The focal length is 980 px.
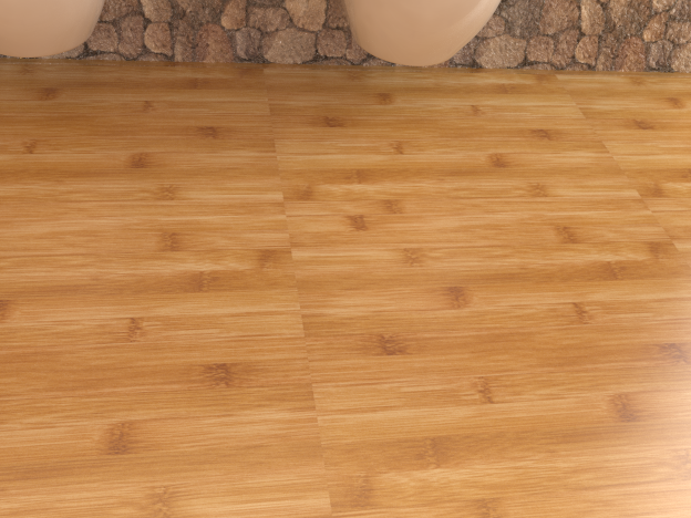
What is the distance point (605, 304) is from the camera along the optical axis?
1909 mm

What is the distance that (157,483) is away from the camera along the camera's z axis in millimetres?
1484

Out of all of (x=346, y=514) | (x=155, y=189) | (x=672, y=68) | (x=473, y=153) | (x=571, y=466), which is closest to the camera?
(x=346, y=514)

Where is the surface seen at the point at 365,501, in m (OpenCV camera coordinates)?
(0.03, 0.36, 1.48)

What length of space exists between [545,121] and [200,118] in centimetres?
88

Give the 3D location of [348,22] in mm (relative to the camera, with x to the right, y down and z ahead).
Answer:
(7, -585, 2410)

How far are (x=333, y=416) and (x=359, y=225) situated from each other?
22.1 inches

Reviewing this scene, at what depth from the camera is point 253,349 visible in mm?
1734

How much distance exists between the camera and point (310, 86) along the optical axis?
8.45ft

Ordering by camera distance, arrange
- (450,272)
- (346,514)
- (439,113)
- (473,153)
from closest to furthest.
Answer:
(346,514) < (450,272) < (473,153) < (439,113)

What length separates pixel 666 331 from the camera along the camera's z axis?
1.85 m

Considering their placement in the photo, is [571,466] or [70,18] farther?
[70,18]

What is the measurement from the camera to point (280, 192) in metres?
2.15

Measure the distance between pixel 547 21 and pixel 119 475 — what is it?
177 centimetres

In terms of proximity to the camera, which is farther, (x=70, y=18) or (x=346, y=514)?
(x=70, y=18)

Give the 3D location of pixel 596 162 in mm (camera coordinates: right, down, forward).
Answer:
(616, -238, 2371)

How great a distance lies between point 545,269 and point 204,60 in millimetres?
1136

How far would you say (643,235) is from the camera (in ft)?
6.96

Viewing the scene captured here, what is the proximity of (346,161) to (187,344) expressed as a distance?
72 centimetres

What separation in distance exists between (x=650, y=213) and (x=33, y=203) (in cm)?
134

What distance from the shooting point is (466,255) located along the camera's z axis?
79.1 inches

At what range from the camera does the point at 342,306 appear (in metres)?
1.85

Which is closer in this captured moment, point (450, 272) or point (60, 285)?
point (60, 285)
